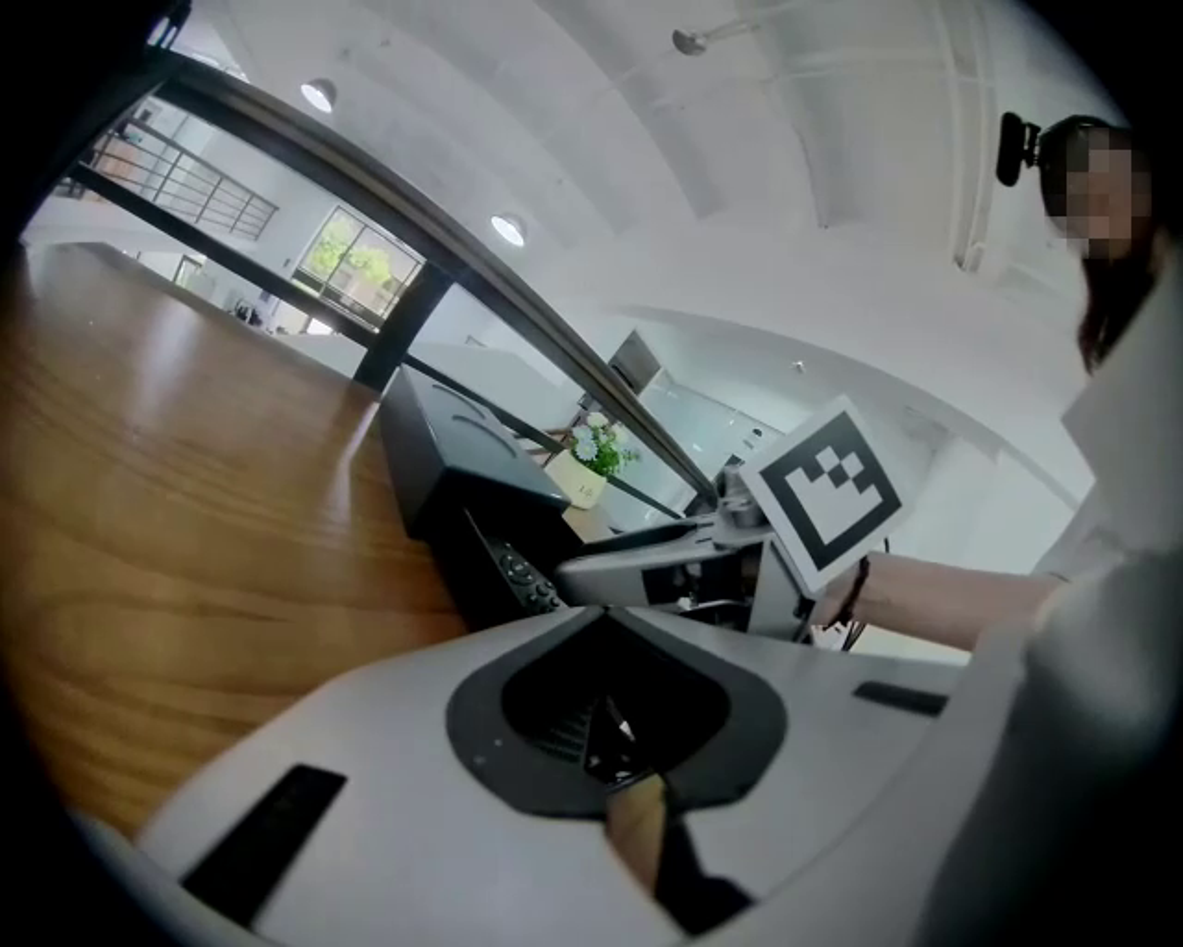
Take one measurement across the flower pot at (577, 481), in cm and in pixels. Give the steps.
Real size ≈ 11.7 cm
Edge pixels: (550, 463), (598, 497)
Size in pixels = √((598 - 550)² + (497 - 463)²) = 59 px
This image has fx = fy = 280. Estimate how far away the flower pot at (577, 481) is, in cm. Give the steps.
Depth = focal length × real size / size in pixels = 280 × 11.7 / 59 = 55.5 cm
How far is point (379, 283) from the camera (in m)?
3.25
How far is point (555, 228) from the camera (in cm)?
359.5
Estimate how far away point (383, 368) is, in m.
0.39
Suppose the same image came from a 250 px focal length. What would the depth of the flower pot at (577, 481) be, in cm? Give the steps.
Depth = focal length × real size / size in pixels = 250 × 11.7 / 59 = 49.6 cm
